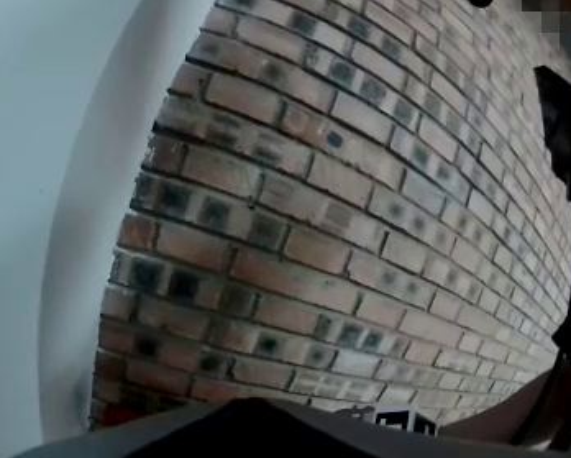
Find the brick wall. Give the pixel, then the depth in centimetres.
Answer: (381, 197), 44.1 centimetres
